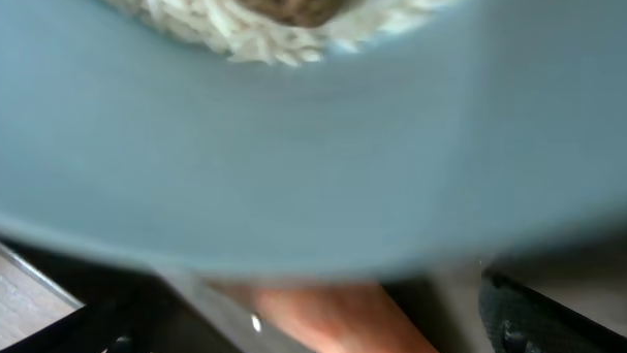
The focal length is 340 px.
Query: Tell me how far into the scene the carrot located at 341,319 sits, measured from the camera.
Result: About 0.076 m
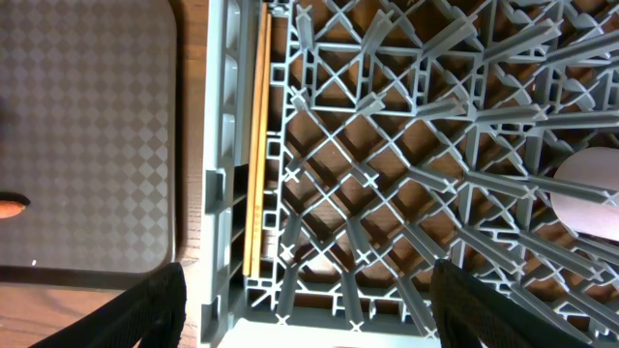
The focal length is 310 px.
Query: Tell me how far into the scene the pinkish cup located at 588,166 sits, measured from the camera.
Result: About 0.248 m
